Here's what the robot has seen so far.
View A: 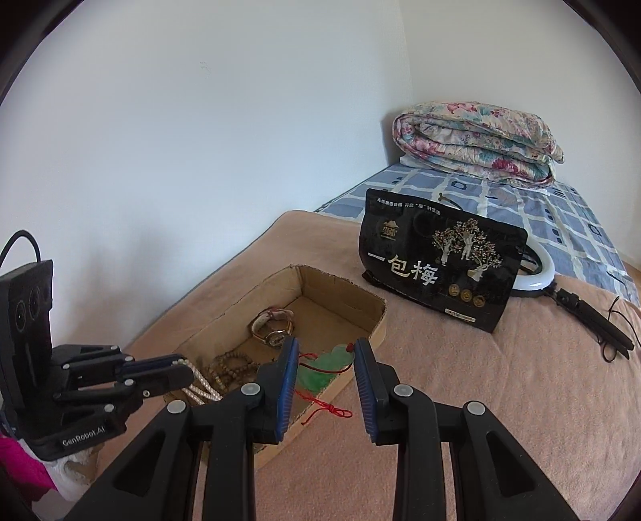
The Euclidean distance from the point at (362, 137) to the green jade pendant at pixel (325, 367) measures 83.5 cm.
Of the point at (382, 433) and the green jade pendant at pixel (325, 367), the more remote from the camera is the green jade pendant at pixel (325, 367).
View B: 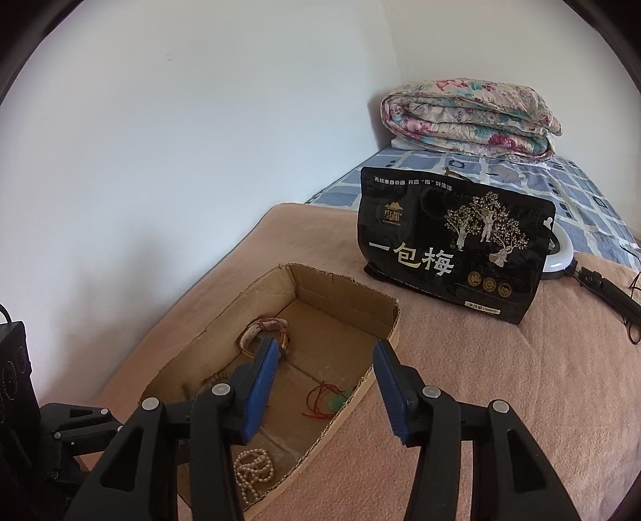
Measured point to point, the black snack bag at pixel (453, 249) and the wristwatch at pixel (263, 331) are 25.1 cm apart.
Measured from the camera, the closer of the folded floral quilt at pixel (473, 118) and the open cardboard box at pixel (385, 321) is the open cardboard box.
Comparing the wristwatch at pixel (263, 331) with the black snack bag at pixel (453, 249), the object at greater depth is the wristwatch.
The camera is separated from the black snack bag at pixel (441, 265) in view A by 30.5 cm.
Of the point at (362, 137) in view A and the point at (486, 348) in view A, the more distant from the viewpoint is the point at (362, 137) in view A.
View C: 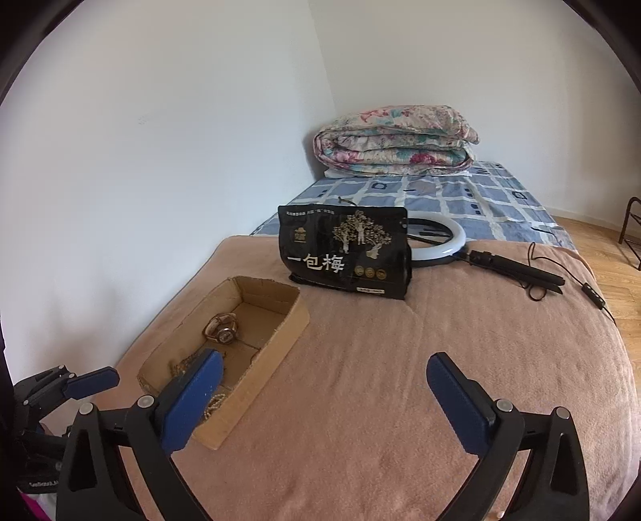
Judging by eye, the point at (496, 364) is 25.2 cm from the camera.
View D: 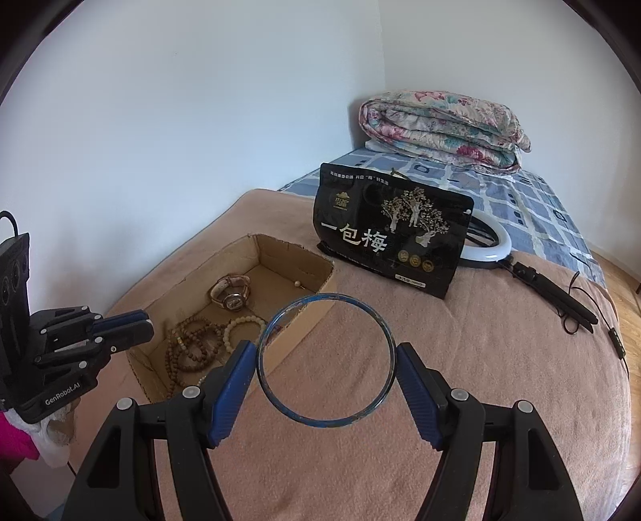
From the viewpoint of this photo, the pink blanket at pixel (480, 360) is 24.8 cm away.
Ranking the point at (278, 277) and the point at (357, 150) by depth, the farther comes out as the point at (357, 150).
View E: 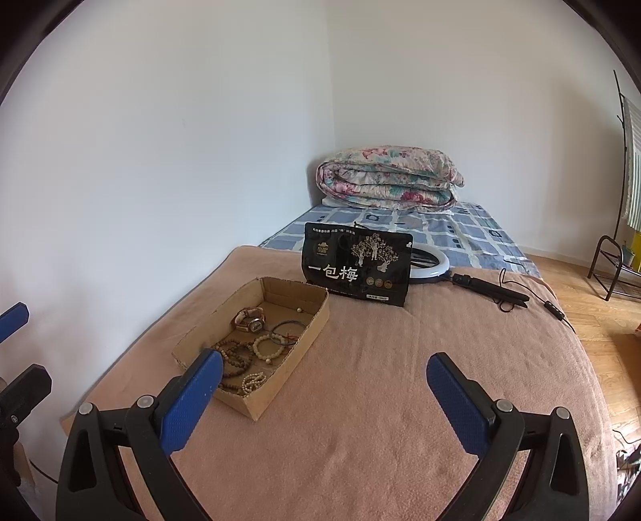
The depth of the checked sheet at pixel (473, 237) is 87.3 cm.
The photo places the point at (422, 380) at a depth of 33.4 cm.
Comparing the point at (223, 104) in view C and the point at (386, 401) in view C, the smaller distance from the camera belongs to the point at (386, 401) in view C.
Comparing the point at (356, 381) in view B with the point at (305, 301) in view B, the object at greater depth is the point at (305, 301) in view B.
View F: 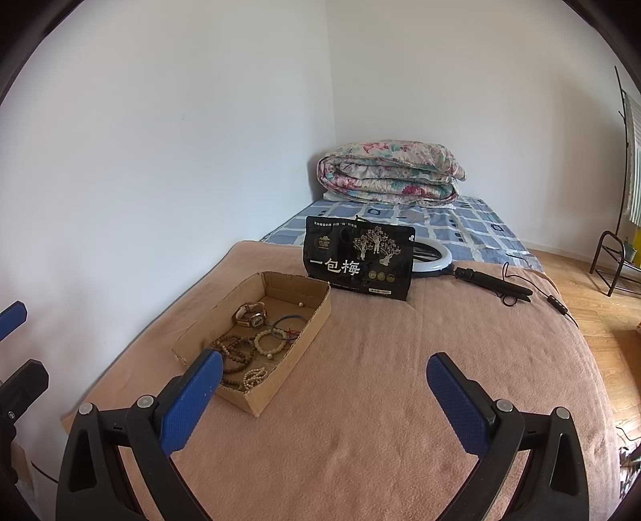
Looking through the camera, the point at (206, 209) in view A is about 45.3 cm away.
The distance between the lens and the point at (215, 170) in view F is 61.0 cm.
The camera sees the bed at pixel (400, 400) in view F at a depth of 29.8 cm.
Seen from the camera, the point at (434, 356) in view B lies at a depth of 23.5 cm.
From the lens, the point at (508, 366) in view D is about 23.3 cm away.
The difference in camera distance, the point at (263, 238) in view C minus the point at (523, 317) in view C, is 37.0 cm.
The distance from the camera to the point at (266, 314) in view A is 35.0 cm.
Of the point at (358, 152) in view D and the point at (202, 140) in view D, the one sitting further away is the point at (358, 152) in view D.
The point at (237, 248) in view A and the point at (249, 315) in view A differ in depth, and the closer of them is the point at (249, 315) in view A.
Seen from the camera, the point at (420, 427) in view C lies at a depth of 22.3 cm.
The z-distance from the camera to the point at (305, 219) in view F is 104.4 cm.
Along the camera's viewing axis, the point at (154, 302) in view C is 49.6 cm out.
